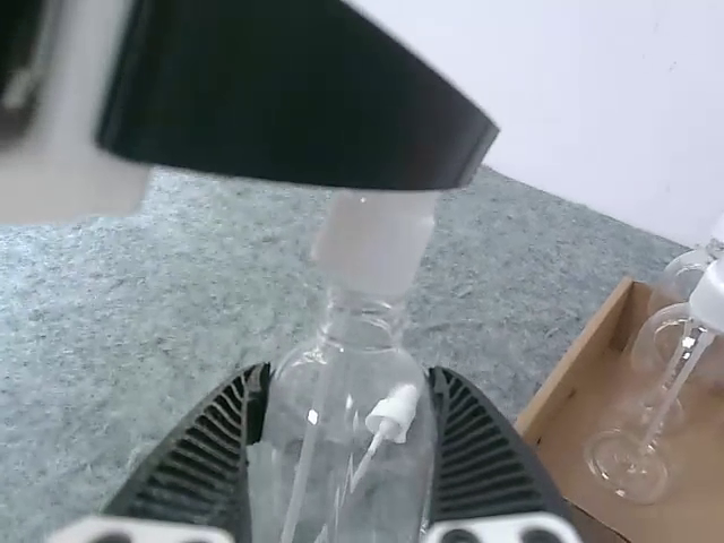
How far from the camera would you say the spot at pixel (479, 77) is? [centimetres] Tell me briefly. It's roughly 47.7 cm from the lens.
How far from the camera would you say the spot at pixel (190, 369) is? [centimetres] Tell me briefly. It's roughly 28.7 cm from the lens.
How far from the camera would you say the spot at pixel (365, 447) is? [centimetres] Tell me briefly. It's roughly 11.9 cm from the lens.
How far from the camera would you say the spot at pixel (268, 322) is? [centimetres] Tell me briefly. It's roughly 32.2 cm from the lens.
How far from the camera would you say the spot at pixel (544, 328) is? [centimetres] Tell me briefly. It's roughly 33.7 cm from the lens.
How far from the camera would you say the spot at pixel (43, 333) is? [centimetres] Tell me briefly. It's roughly 30.1 cm from the lens.
